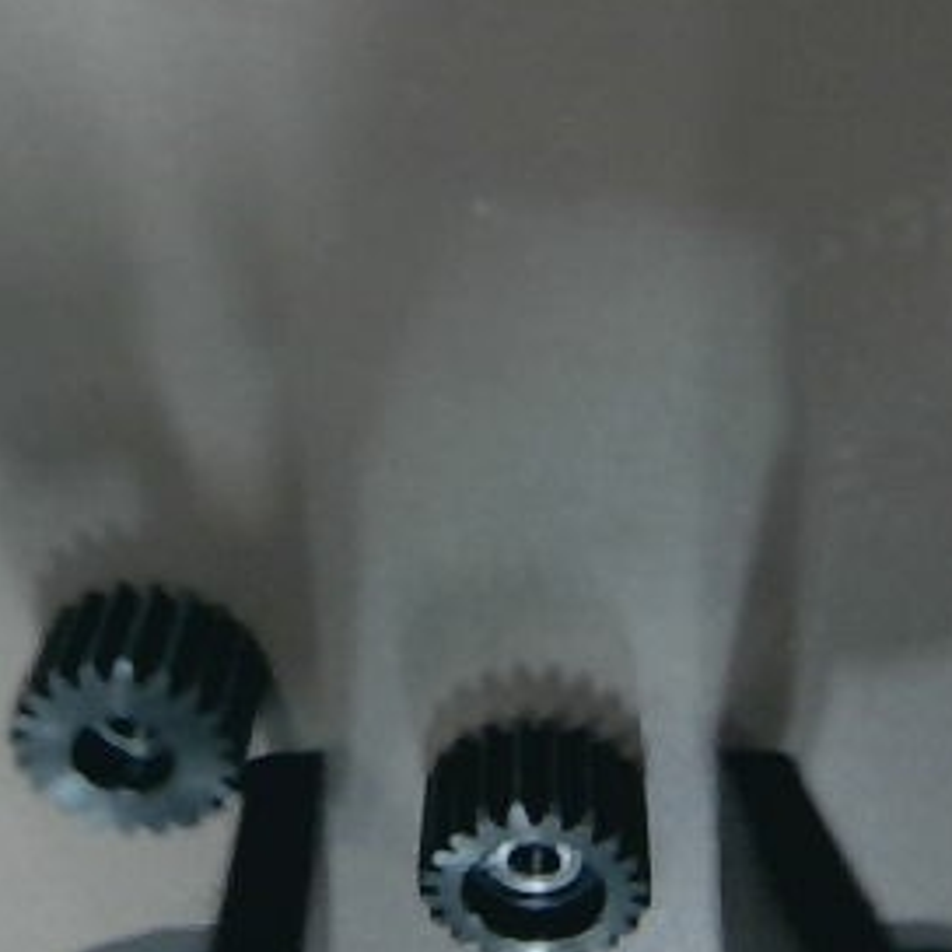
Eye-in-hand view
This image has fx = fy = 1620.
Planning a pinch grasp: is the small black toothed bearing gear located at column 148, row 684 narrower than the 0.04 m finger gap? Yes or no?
yes

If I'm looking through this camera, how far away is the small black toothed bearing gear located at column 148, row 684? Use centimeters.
14.2 cm

